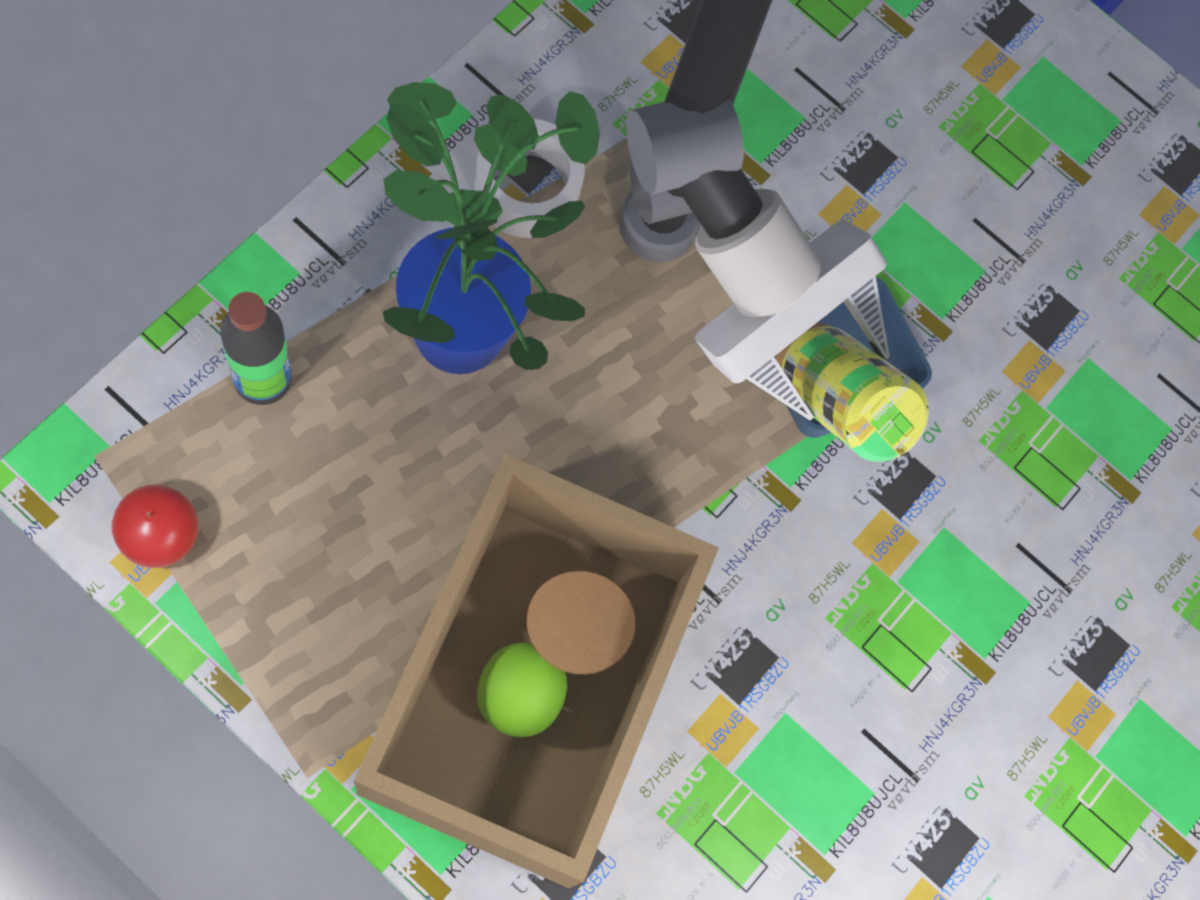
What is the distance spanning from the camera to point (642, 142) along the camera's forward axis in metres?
1.112

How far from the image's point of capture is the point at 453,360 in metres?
1.476

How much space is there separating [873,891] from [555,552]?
41.3 cm

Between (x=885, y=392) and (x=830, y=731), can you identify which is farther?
(x=830, y=731)

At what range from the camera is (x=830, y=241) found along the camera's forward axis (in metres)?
1.201

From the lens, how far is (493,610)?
1476 millimetres

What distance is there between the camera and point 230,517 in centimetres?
147.6

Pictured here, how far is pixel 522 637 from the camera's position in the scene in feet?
4.829

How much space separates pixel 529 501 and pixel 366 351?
227 millimetres

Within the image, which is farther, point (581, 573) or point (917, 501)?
point (917, 501)

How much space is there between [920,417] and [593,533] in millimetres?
374

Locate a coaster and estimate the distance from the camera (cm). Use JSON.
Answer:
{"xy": [580, 622], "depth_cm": 141.2}

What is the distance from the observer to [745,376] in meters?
1.182

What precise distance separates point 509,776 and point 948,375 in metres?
0.578

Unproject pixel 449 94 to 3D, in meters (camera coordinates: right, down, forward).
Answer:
(-0.116, -0.274, 1.263)

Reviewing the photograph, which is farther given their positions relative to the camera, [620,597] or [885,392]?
[620,597]

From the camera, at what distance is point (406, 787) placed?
130.6 cm

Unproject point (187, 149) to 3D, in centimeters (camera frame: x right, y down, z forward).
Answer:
(-61.8, -45.0, 245.0)
